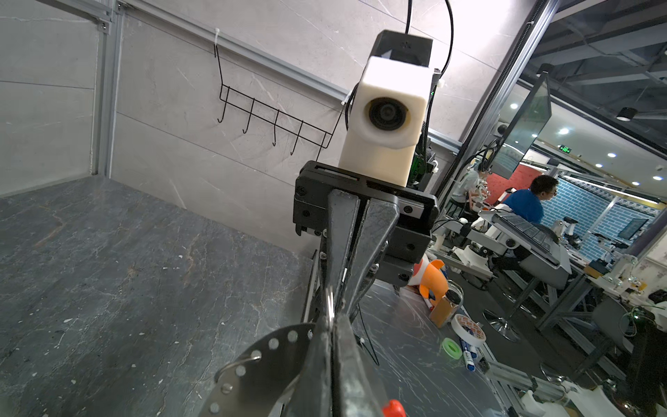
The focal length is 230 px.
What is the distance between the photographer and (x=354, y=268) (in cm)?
12.4

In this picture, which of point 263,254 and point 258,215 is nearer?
point 263,254

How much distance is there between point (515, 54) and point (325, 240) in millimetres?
735

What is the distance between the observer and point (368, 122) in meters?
0.13

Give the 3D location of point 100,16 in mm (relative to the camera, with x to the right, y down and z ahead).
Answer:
(-586, -424, 583)

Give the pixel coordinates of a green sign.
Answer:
(565, 148)

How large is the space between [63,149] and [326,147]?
71.0 cm

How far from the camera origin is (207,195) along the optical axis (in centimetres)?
78.1

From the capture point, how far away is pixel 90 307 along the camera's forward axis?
395mm

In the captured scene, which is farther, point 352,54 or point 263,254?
point 263,254

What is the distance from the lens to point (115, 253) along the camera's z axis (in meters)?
0.50

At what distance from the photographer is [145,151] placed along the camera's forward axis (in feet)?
2.44

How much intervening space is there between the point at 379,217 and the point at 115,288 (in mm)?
546

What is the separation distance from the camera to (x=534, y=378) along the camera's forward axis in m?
0.63

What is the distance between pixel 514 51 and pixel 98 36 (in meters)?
1.08

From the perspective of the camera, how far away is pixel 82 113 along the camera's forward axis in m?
0.64

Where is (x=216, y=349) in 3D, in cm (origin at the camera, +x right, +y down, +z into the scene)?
(-20.8, 25.3, 41.6)

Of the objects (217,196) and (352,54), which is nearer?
(352,54)
